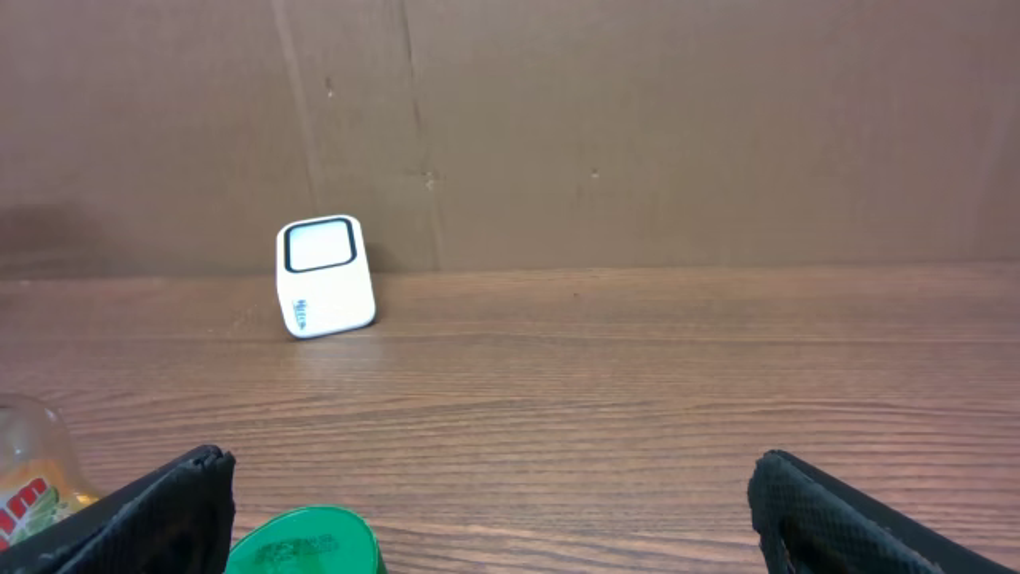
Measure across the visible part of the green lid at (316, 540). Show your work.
True size ≈ 5.6 cm
Edge pixels: (243, 540), (375, 540)
Apparent size = 375 - 243 = 132 px
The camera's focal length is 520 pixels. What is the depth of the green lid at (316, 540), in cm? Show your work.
Depth = focal length × true size / apparent size = 520 × 5.6 / 132 = 22.1 cm
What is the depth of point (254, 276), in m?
0.69
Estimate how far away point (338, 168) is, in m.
0.62
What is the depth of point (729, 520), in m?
0.30
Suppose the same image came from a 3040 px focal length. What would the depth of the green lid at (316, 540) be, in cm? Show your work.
Depth = focal length × true size / apparent size = 3040 × 5.6 / 132 = 129.0 cm
